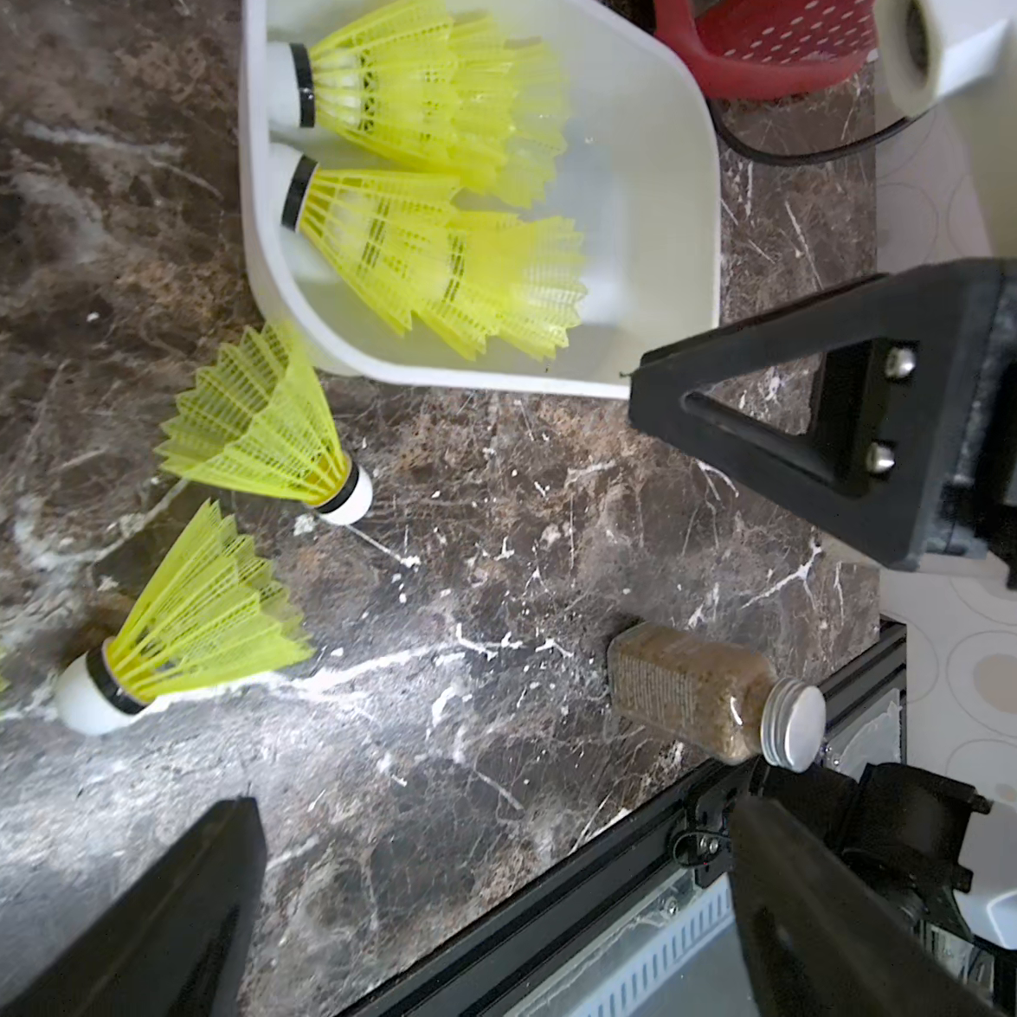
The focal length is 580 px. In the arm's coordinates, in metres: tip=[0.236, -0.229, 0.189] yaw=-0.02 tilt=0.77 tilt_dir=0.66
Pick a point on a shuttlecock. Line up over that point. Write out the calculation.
Shuttlecock: at (209, 629)
Going straight down, the gripper lands at: (267, 649)
Gap right in the picture ≈ -0.017 m
Gap up in the picture ≈ 0.008 m
Picture right, in the arm's axes = (cos(yaw), sin(yaw)) = (cos(-0.02), sin(-0.02)) = (1.000, -0.020)
Picture up, in the arm's axes = (-sin(yaw), cos(yaw)) = (0.020, 1.000)
Move = gap right · picture right + gap up · picture up = -0.017 · (1.000, -0.020) + 0.008 · (0.020, 1.000) = (-0.017, 0.008) m
Goal = tip + move = (0.236, -0.229) + (-0.017, 0.008) = (0.219, -0.221) m
Length of the move = √((-0.017)² + 0.008²) = 0.019 m
Lined up already (within 0.02 m)? 0.019 < 0.02, so yes
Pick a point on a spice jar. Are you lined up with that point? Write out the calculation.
Spice jar: at (705, 690)
Going straight down, the gripper lands at: (267, 649)
Gap right in the picture ≈ 0.225 m
Gap up in the picture ≈ -0.053 m
Picture right, in the arm's axes = (cos(yaw), sin(yaw)) = (cos(-0.02), sin(-0.02)) = (1.000, -0.020)
Picture up, in the arm's axes = (-sin(yaw), cos(yaw)) = (0.020, 1.000)
Move = gap right · picture right + gap up · picture up = 0.225 · (1.000, -0.020) + (-0.053) · (0.020, 1.000) = (0.224, -0.057) m
Goal = tip + move = (0.236, -0.229) + (0.224, -0.057) = (0.460, -0.286) m
Length of the move = √(0.224² + (-0.057)²) = 0.231 m
Lined up (within 0.02 m)? 0.231 ≥ 0.02, so no
